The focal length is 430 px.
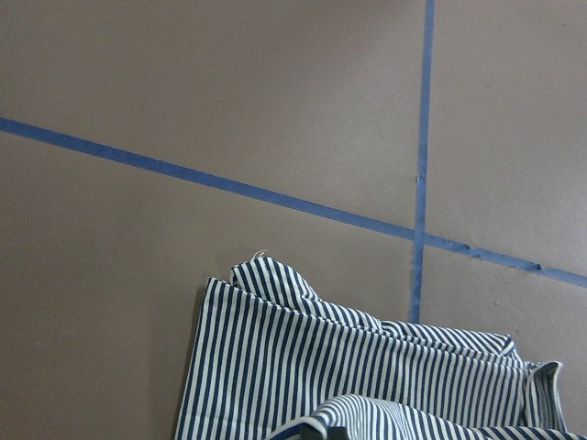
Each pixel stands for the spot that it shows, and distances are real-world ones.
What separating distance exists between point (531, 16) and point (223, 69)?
0.390m

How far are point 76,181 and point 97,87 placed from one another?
7.9 centimetres

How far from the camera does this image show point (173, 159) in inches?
12.85

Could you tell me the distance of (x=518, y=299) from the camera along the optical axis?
1.250ft

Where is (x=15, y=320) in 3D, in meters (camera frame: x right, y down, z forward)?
(-0.174, 0.061, 0.266)

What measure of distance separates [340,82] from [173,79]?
14.9 cm

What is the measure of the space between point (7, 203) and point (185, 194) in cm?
11.6

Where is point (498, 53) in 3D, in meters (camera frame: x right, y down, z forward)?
(0.226, -0.187, 0.470)

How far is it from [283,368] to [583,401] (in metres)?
0.275

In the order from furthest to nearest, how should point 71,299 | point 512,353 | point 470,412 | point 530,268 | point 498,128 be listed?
point 498,128, point 530,268, point 512,353, point 470,412, point 71,299

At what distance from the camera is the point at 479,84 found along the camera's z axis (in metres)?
0.447

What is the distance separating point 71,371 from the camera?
26.6cm

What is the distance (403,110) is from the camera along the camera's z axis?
0.406 metres

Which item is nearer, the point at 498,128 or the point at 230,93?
the point at 230,93

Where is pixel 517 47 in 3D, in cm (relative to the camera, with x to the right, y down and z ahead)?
(25.4, -19.9, 48.3)

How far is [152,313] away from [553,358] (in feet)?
1.113

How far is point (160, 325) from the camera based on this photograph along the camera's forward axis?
0.947ft

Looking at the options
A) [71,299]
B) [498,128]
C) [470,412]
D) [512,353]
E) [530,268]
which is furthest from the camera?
[498,128]

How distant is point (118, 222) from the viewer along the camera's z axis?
0.987ft

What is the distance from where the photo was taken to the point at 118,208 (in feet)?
0.996

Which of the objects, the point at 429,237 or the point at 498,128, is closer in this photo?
the point at 429,237

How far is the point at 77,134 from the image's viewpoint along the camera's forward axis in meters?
0.311

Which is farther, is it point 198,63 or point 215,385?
point 198,63
